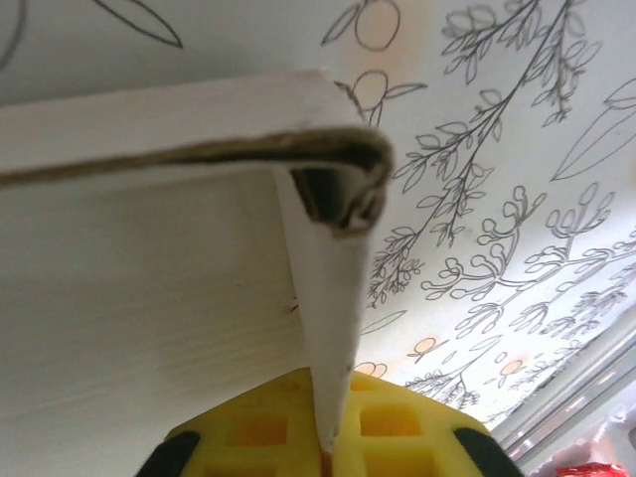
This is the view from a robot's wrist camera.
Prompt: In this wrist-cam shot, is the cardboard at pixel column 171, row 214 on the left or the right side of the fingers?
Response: left

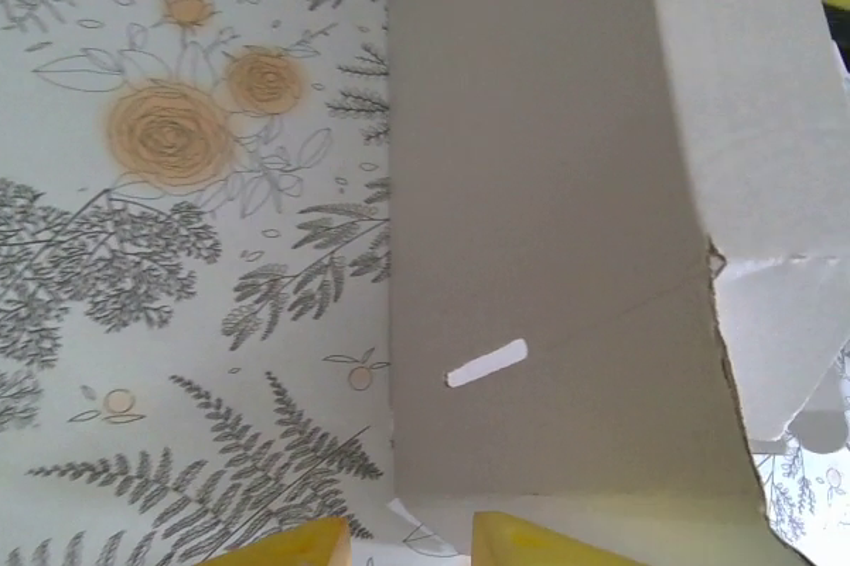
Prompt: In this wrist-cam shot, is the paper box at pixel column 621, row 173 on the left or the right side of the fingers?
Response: right

